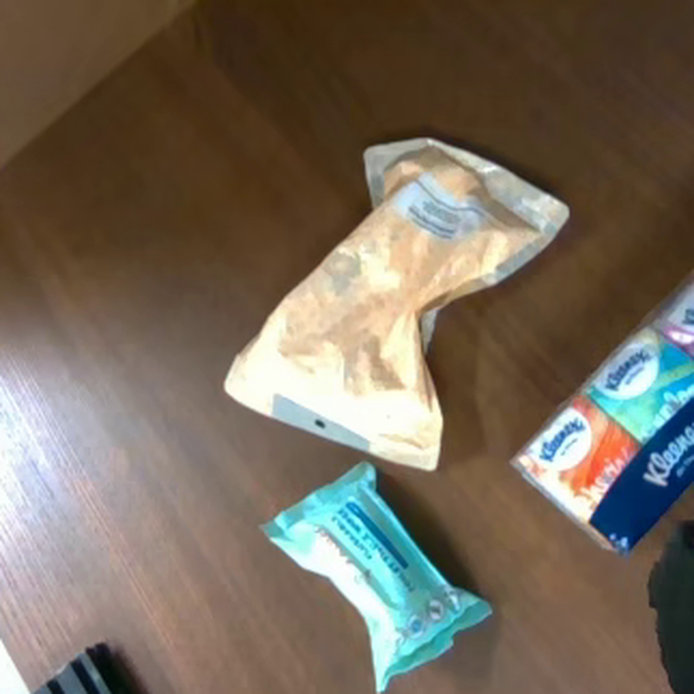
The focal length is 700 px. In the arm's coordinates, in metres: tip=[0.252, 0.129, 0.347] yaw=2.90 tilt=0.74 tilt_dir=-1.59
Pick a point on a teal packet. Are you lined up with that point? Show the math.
Teal packet: at (342, 533)
Spot straight below the gripper: (430, 521)
Error right in the picture ~ -0.050 m
Error up in the picture ~ -0.006 m
Picture right, in the arm's axes = (cos(yaw), sin(yaw)) = (cos(2.90), sin(2.90)) = (-0.971, 0.239)
Picture up, in the arm's axes = (-sin(yaw), cos(yaw)) = (-0.239, -0.971)
Move = error right * picture right + error up * picture up = -0.050 * (-0.971, 0.239) + (-0.006) * (-0.239, -0.971) = (0.050, -0.006) m
Target = tip + move = (0.252, 0.129) + (0.050, -0.006) = (0.302, 0.123) m
Distance to move = sqrt(0.050**2 + (-0.006)**2) = 0.050 m
Lined up (within 0.02 m)? 0.050 >= 0.02, so no
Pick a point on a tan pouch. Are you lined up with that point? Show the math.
Tan pouch: at (327, 372)
Spot straight below the gripper: (430, 521)
Error right in the picture ~ -0.060 m
Error up in the picture ~ 0.090 m
Picture right, in the arm's axes = (cos(yaw), sin(yaw)) = (cos(2.90), sin(2.90)) = (-0.971, 0.239)
Picture up, in the arm's axes = (-sin(yaw), cos(yaw)) = (-0.239, -0.971)
Move = error right * picture right + error up * picture up = -0.060 * (-0.971, 0.239) + 0.090 * (-0.239, -0.971) = (0.037, -0.102) m
Target = tip + move = (0.252, 0.129) + (0.037, -0.102) = (0.289, 0.027) m
Distance to move = sqrt(0.037**2 + (-0.102)**2) = 0.109 m
Lined up (within 0.02 m)? 0.109 >= 0.02, so no
